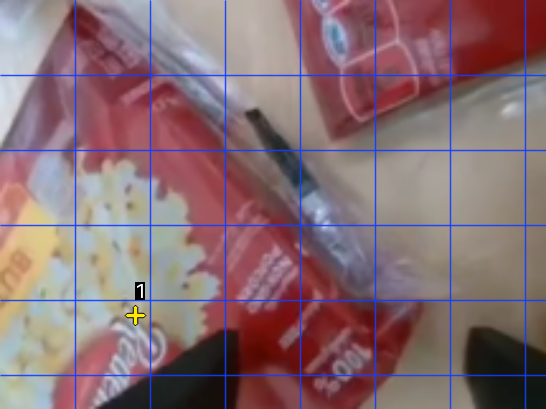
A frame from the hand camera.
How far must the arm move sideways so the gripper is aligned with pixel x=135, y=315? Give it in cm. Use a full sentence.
The lateral move that lines the hand up with pixel x=135, y=315 is 4.8 centimetres to the left.
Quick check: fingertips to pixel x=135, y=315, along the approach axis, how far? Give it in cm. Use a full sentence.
Ignoring sideways offset, pixel x=135, y=315 is ahead of the fingertips along the approach axis by 0.7 centimetres.
